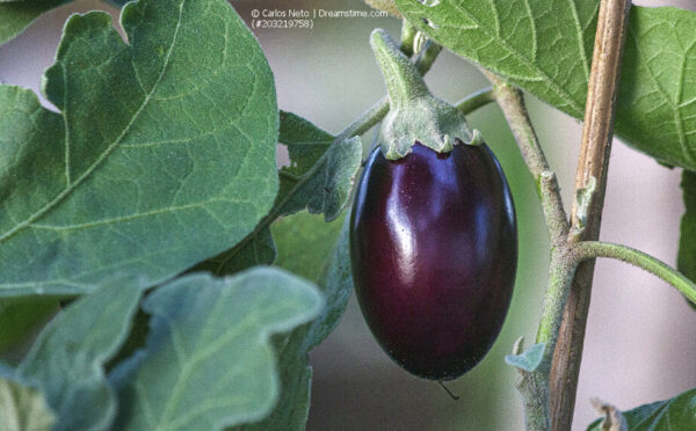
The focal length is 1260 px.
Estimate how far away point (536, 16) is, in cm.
49.3
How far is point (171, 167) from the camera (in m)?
0.440
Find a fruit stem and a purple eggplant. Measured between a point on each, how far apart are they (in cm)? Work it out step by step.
Fruit stem: at (397, 71), depth ~ 50.9 cm
Purple eggplant: at (434, 255), depth ~ 46.3 cm
Offset across the image ~ 7.4 cm
Depth offset = 50.9 - 46.3 = 4.6 cm
Total distance = sqrt(offset across the image**2 + depth offset**2) = sqrt(7.4**2 + 4.6**2) = 8.7 cm
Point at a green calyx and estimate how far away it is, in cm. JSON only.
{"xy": [414, 107], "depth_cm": 50.4}
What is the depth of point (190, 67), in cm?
45.1
